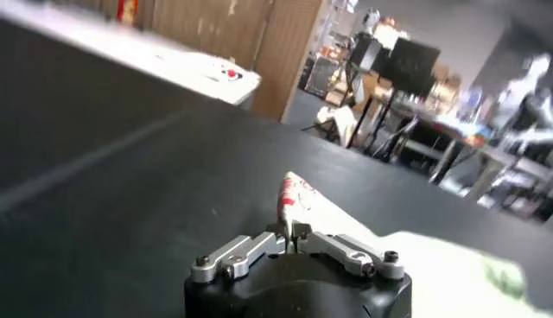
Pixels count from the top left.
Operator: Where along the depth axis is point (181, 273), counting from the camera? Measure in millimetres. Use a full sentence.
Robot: Along the camera's viewing axis, point (181, 273) is 200 millimetres out.
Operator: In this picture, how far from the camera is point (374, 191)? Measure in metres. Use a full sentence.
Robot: The camera sees point (374, 191) at a depth of 0.469 metres.
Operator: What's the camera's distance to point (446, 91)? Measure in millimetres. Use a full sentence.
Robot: The estimated depth of point (446, 91) from the camera is 6129 millimetres.
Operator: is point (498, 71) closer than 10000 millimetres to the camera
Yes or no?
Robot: yes
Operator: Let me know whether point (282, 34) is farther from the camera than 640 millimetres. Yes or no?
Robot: yes
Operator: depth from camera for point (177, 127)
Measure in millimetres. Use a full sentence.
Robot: Seen from the camera, point (177, 127) lies at a depth of 419 millimetres.
